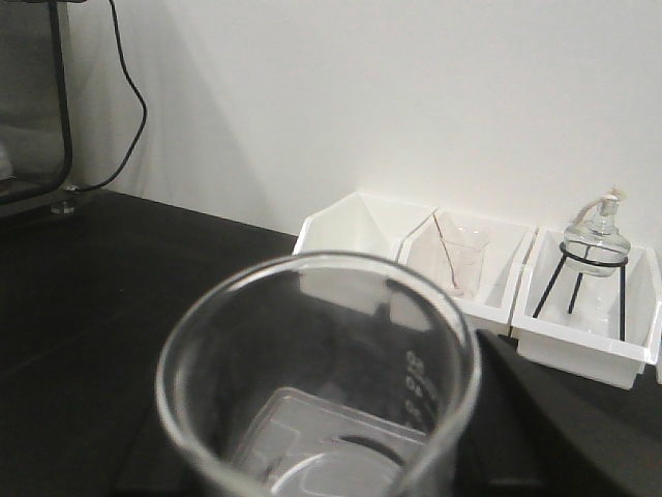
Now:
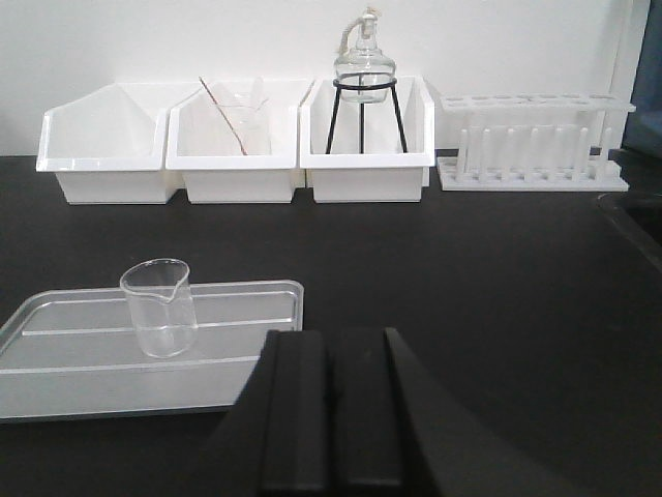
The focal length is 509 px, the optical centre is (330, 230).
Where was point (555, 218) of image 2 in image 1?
out of view
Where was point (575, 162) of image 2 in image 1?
out of view
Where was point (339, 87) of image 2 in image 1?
[565, 254]
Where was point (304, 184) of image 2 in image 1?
[508, 333]
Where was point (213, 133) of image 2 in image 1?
[432, 259]
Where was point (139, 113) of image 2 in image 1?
[369, 220]
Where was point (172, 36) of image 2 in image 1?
[415, 166]
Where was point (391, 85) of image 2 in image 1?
[621, 265]
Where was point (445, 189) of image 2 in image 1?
[659, 383]
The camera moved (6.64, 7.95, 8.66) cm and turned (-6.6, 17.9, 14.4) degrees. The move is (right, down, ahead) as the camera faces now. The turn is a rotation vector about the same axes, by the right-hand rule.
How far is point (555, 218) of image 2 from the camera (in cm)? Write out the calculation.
Same point in image 1: out of view, so can't triangulate
Depth ≈ 55.7 cm
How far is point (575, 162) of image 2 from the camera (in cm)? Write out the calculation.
Same point in image 1: out of view, so can't triangulate
Depth ≈ 63.7 cm
